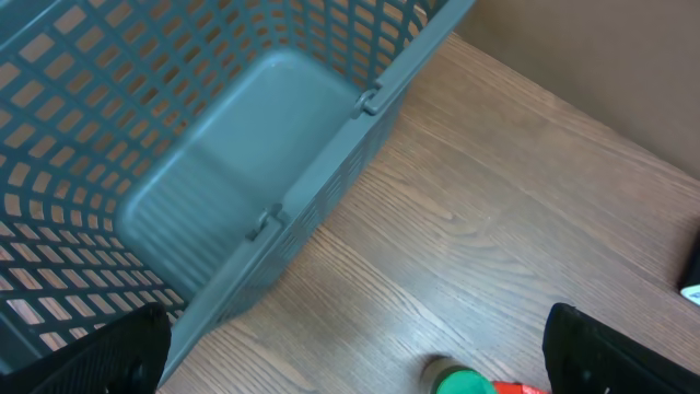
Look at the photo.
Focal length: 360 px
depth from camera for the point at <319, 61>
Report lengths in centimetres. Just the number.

52.7

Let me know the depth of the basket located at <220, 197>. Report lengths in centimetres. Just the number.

48.6

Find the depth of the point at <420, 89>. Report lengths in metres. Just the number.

0.544

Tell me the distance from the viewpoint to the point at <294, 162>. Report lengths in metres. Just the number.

0.499

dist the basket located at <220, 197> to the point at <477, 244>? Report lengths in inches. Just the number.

14.0

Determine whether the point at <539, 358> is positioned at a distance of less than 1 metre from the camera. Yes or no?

Yes.

